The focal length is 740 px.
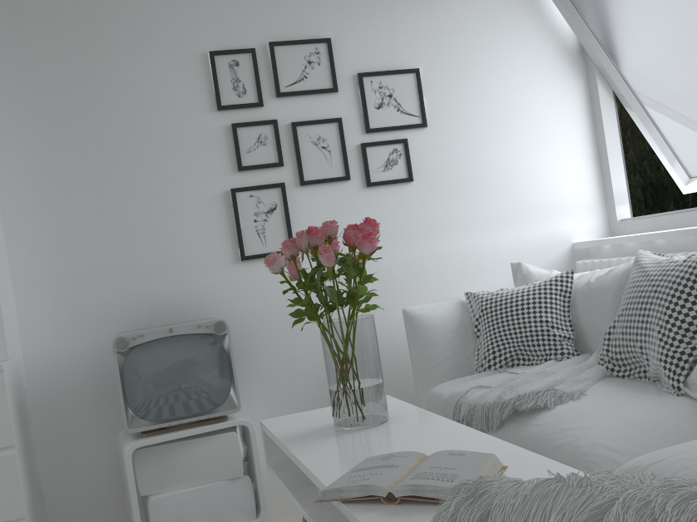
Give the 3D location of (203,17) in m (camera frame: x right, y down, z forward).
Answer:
(-0.61, -1.02, 3.09)

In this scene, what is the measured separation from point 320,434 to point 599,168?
2199mm

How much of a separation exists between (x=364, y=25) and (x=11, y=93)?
59.3 inches

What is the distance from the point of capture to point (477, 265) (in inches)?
134

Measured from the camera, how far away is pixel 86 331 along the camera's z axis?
2903 millimetres

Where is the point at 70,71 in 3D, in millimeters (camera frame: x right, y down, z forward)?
(-1112, -756, 2933)

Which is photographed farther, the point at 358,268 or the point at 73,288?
the point at 73,288

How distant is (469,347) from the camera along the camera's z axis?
3.00 metres

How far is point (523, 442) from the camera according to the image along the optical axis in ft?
7.22

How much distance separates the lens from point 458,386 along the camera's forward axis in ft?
8.96

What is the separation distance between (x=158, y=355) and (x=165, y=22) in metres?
1.39

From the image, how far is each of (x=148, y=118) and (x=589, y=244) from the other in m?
2.03

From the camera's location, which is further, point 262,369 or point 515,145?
point 515,145

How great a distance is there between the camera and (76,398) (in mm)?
2882

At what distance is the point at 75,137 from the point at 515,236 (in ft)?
6.48

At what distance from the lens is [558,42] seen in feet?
11.7

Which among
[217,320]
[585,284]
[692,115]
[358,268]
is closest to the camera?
[358,268]

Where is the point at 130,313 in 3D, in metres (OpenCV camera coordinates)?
(-0.88, 0.21, 2.95)

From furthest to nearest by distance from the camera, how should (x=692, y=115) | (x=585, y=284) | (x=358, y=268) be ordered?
1. (x=692, y=115)
2. (x=585, y=284)
3. (x=358, y=268)

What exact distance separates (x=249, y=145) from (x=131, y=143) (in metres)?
0.48

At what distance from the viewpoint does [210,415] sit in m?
2.64

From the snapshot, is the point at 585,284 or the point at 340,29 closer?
the point at 585,284

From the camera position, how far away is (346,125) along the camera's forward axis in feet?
10.7
